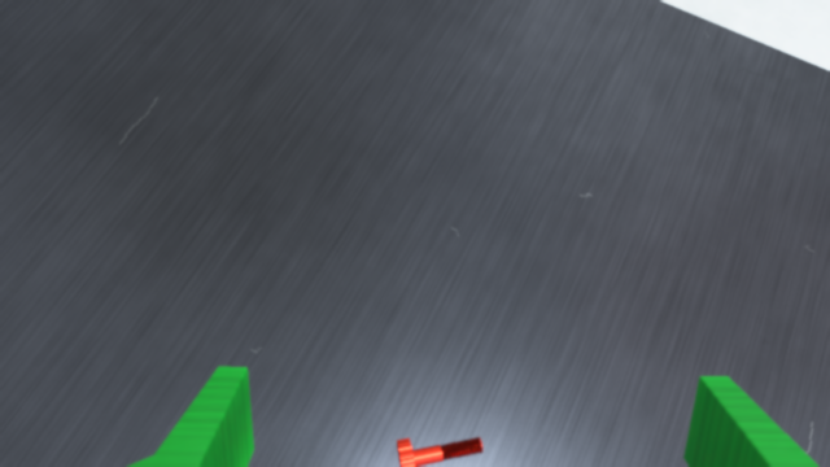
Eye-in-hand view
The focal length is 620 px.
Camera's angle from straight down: 24 degrees
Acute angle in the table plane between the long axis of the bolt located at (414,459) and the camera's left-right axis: 11 degrees
